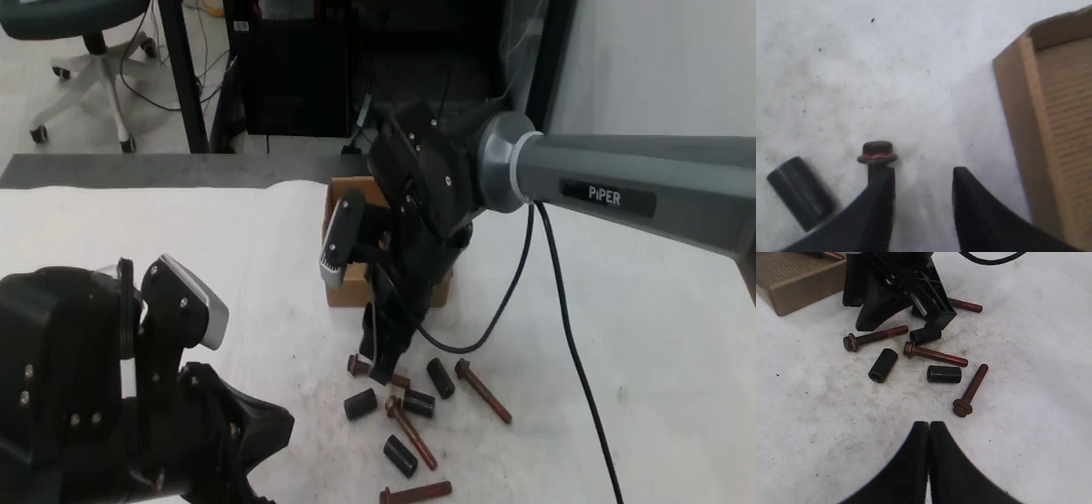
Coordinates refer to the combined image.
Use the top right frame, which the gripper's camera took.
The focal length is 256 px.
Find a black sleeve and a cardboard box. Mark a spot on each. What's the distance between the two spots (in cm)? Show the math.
Black sleeve: at (801, 192), depth ≈ 12.7 cm
Cardboard box: at (1018, 120), depth ≈ 13.1 cm
Offset across the image ≈ 11.3 cm
Depth offset = 13.1 − 12.7 = 0.4 cm
Straight-line distance = √(offset across the image² + depth offset²) = √(11.3² + 0.4²) = 11.3 cm
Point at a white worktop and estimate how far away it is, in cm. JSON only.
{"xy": [887, 63], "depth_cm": 14.7}
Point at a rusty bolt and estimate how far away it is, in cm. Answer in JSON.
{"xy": [877, 153], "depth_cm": 13.0}
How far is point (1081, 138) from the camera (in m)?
0.15
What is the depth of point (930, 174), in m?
0.15
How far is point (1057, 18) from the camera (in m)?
0.12
